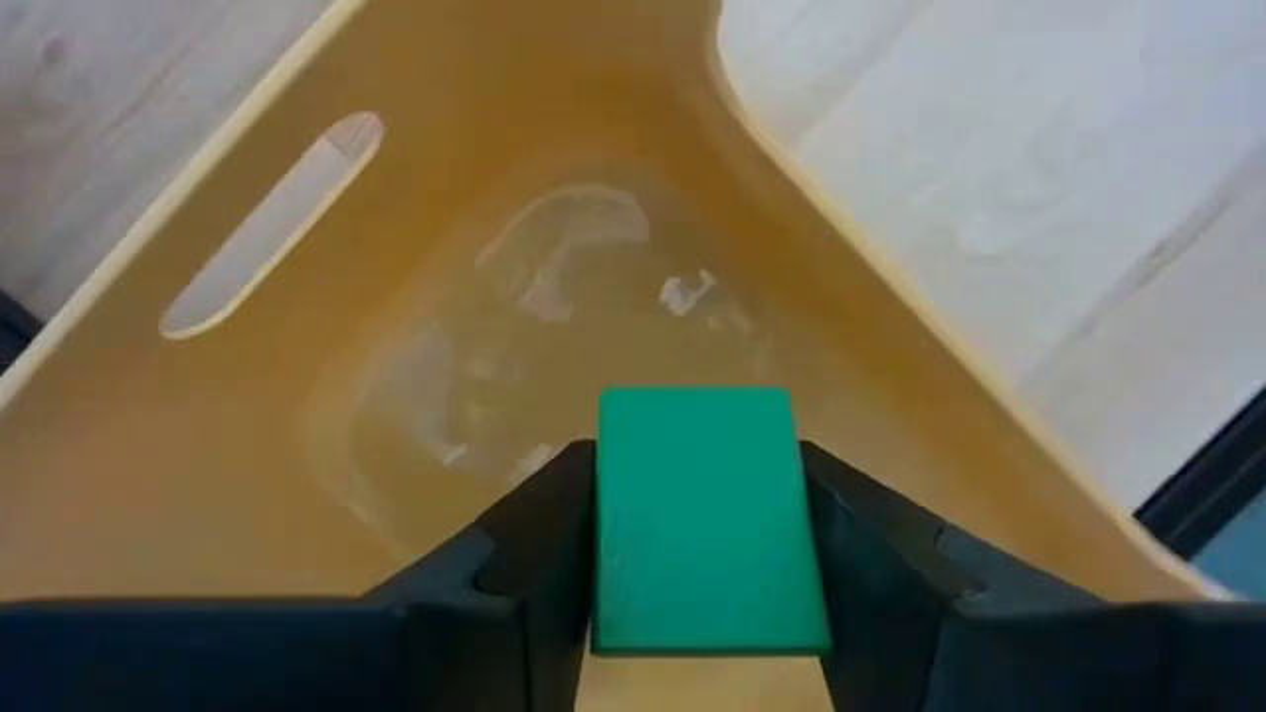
[request] If the gripper fingers can only open to 2 inches, is the green block located at x=709, y=580 narrow enough to fit between them? Write 1 for yes and 0 for no.
[reply] 1
[request] From the camera's viewpoint, does the green block located at x=709, y=580 sit closer or farther than the yellow bin located at x=578, y=240?
[reply] closer
[request] For reaching the yellow bin located at x=578, y=240, does the green block located at x=709, y=580 go up or down in the picture?
[reply] up
